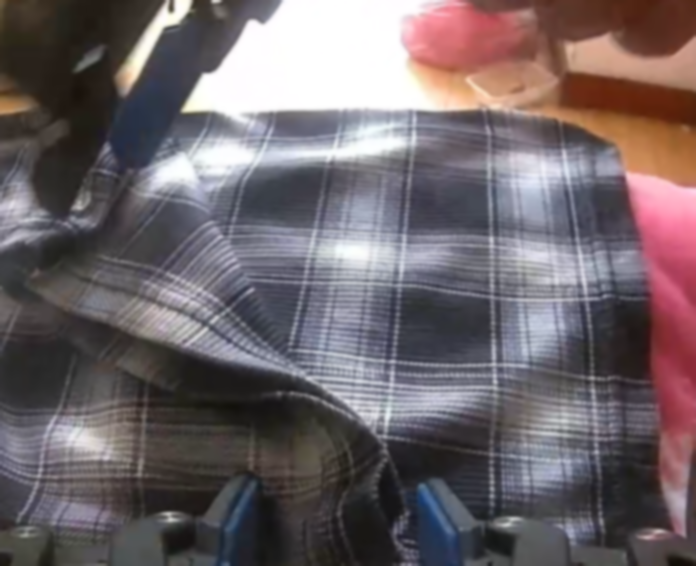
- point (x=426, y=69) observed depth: 50.6 in
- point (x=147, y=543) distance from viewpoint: 3.5 in
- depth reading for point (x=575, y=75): 42.3 in
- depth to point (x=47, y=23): 4.1 in
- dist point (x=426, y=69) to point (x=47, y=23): 49.8 in
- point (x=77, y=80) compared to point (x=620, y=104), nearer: Point (x=77, y=80)
